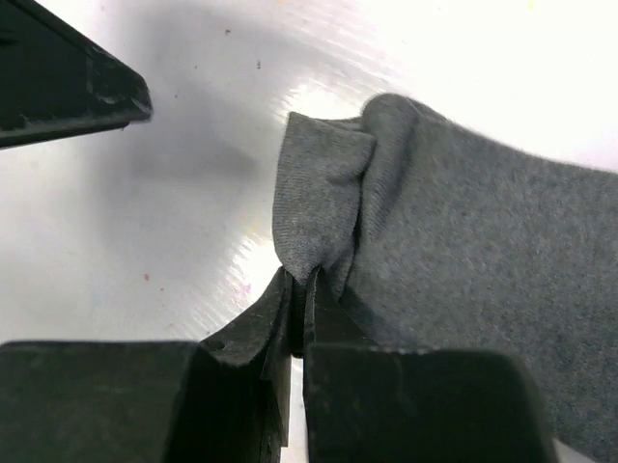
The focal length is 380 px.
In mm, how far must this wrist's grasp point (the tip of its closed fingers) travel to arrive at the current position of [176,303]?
73

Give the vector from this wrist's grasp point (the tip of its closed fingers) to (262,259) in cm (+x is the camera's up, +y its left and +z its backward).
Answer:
(0.5, 1.9, -1.9)

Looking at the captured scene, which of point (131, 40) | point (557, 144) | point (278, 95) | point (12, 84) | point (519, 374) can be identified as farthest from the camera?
point (131, 40)

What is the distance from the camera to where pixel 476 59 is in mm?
142

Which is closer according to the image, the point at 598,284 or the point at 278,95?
the point at 598,284

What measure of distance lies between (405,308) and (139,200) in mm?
143

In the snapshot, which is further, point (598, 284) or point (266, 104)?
point (266, 104)

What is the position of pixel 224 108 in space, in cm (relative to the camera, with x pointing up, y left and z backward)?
(5.7, 4.4, -18.0)

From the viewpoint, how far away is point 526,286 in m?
0.121

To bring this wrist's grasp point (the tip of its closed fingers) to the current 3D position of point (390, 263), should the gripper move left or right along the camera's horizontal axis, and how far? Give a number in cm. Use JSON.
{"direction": "right", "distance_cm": 3.2}

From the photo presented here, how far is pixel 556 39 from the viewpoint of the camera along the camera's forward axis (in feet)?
0.435

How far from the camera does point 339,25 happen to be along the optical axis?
16.2 centimetres

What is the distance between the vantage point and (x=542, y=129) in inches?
5.21

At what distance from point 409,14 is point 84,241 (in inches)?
7.77

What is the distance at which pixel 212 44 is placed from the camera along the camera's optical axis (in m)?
0.184

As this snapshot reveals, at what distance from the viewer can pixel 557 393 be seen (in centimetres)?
11.6

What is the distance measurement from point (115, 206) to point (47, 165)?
6.1cm

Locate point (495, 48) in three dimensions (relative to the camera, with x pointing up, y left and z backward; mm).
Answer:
(67, -66, -139)

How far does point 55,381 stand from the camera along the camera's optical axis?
0.104 ft

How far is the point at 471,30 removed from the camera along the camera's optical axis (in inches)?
5.62

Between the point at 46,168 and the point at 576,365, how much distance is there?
27.2 cm

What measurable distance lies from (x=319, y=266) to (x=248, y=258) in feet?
0.152

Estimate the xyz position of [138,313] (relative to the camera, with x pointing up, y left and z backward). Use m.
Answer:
(-0.043, 0.090, -0.191)

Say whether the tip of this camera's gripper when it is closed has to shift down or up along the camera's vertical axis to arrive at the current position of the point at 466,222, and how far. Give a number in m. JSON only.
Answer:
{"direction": "up", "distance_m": 0.021}

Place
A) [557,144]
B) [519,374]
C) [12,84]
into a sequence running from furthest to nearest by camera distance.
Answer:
[557,144] → [12,84] → [519,374]

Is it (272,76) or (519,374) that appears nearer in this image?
(519,374)

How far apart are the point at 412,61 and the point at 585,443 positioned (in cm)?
14.3
